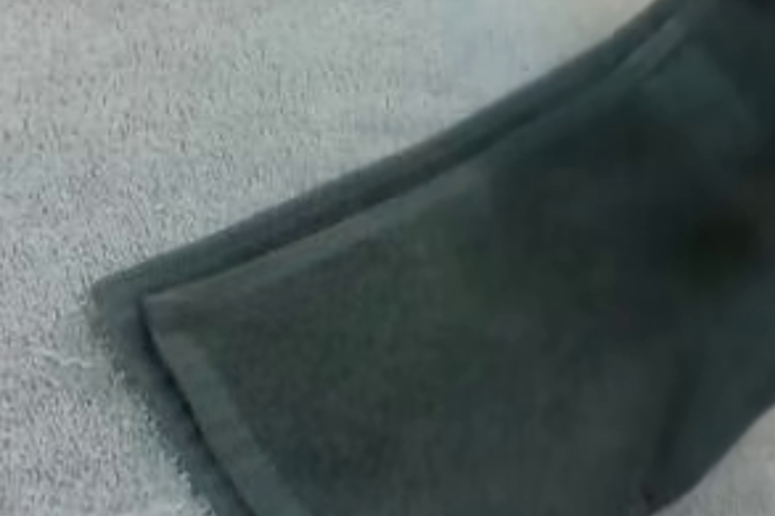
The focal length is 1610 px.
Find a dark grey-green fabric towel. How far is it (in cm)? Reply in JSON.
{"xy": [440, 374], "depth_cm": 43.2}
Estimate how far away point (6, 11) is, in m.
0.434
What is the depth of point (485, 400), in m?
0.436
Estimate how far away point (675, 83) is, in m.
0.538
